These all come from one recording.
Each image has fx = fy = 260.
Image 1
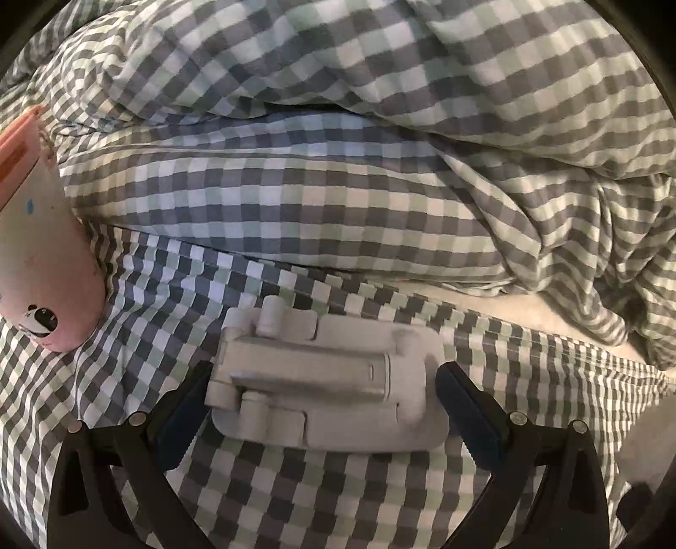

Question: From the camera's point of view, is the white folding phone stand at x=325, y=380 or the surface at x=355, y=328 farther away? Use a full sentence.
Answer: Of the two, the surface at x=355, y=328 and the white folding phone stand at x=325, y=380, the farther is the surface at x=355, y=328.

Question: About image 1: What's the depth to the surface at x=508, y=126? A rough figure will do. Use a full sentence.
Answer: Looking through the camera, the surface at x=508, y=126 is about 3 in away.

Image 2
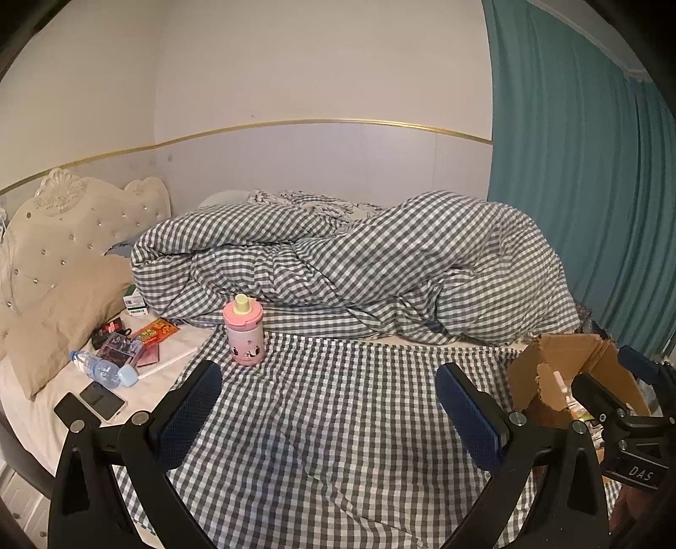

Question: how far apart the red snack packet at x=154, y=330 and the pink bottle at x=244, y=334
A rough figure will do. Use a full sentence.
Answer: The vector from the red snack packet at x=154, y=330 to the pink bottle at x=244, y=334 has a length of 14 in.

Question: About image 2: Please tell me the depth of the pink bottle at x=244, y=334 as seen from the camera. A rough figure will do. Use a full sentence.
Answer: The pink bottle at x=244, y=334 has a depth from the camera of 20 in.

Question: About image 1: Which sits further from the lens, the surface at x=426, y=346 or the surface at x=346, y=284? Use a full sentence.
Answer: Depth comparison of the surface at x=346, y=284 and the surface at x=426, y=346: the farther is the surface at x=346, y=284.

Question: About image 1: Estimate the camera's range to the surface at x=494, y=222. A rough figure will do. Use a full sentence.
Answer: From where the picture was taken, the surface at x=494, y=222 is about 5 in away.

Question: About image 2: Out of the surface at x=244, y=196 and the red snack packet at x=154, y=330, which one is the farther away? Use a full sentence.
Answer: Between the surface at x=244, y=196 and the red snack packet at x=154, y=330, the object deeper in the scene is the surface at x=244, y=196.

